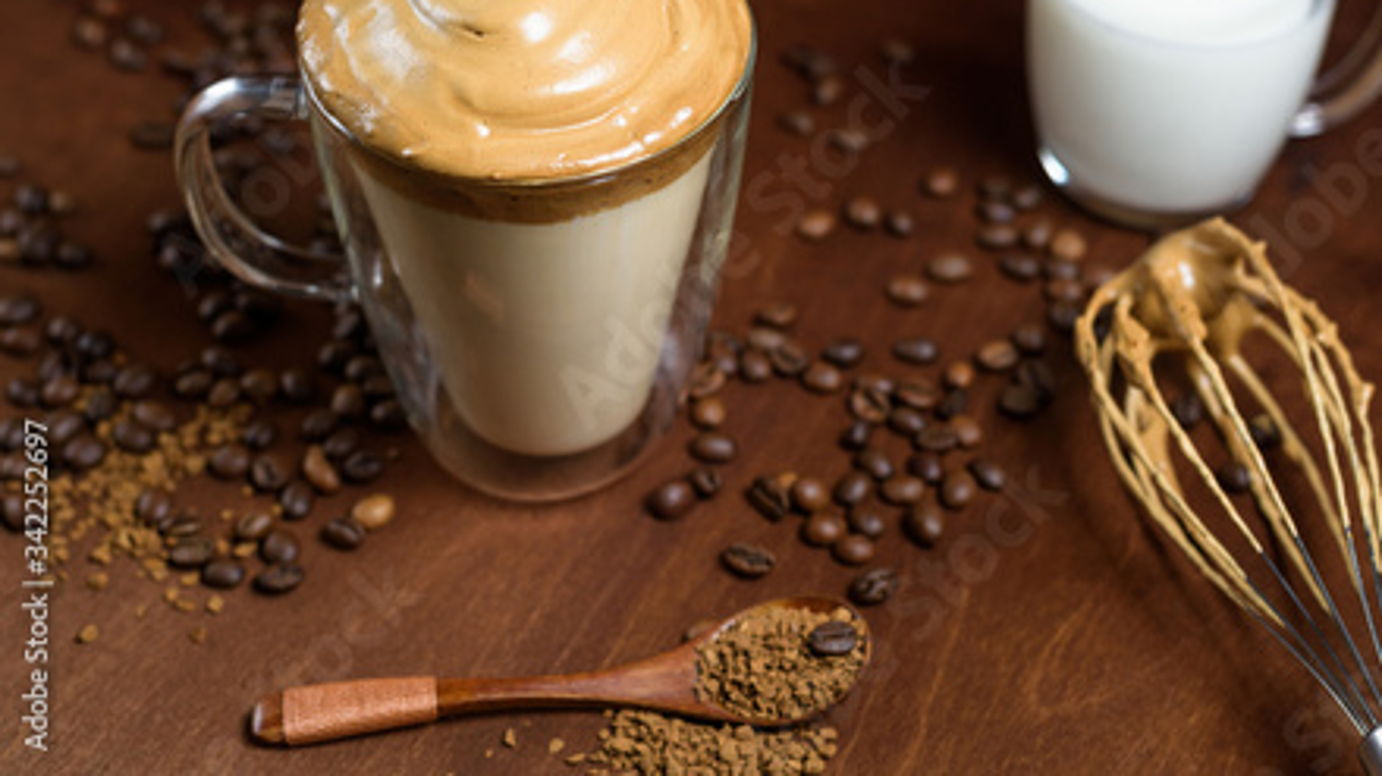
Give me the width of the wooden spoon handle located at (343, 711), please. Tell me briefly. About 1.0 cm.
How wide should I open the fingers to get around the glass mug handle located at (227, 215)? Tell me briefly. Approximately 3.2 cm.
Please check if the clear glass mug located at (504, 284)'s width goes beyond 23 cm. no
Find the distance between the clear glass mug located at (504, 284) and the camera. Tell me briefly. I'd say 51.2 cm.
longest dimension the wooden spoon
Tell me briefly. Maybe 12.0 cm.
